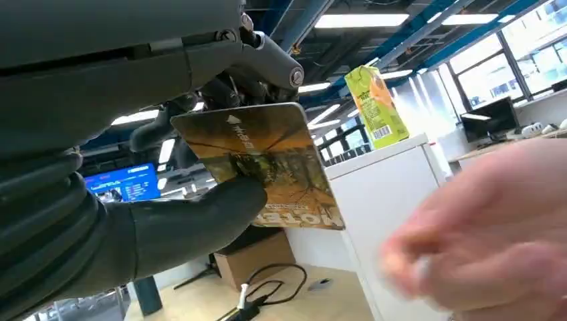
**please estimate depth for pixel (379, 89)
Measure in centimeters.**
44.0 centimeters

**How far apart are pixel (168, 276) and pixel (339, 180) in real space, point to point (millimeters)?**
1307 millimeters

